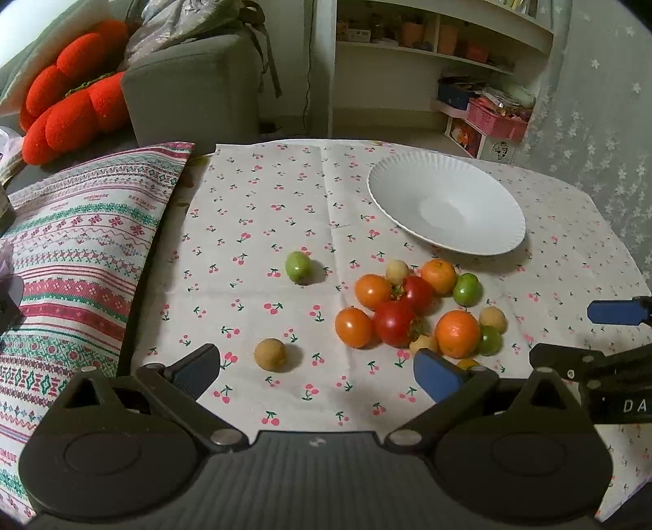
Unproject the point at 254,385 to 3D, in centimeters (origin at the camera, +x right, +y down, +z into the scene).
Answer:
(-5.1, 8.6, 23.3)

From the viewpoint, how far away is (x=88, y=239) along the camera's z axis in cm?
24.9

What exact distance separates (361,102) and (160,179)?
1.208 metres

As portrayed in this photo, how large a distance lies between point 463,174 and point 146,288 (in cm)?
44.5

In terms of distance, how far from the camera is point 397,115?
1.319 metres

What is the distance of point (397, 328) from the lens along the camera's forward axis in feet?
0.788

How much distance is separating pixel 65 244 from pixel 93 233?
0.036m

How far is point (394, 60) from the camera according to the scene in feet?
3.565

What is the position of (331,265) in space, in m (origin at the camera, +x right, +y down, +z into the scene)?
(0.015, -0.015, 0.321)

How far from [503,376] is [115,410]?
0.294 m

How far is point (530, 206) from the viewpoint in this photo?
412 millimetres

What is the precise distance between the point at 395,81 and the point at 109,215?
1.380 m

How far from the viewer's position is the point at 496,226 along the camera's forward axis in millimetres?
332

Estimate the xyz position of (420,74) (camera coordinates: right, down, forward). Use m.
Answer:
(0.499, -0.980, 1.150)

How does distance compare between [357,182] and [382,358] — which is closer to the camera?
[382,358]

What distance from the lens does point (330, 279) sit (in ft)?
1.014

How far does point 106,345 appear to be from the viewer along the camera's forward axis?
0.681ft

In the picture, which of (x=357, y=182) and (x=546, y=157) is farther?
(x=546, y=157)

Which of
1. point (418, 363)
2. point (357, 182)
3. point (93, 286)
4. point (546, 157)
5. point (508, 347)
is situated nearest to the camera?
point (418, 363)

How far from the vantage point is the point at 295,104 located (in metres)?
1.163

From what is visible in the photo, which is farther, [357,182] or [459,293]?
[357,182]

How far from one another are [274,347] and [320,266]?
112 mm

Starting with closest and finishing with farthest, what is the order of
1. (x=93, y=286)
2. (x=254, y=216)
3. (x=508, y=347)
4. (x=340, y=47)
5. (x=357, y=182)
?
(x=93, y=286), (x=508, y=347), (x=254, y=216), (x=357, y=182), (x=340, y=47)
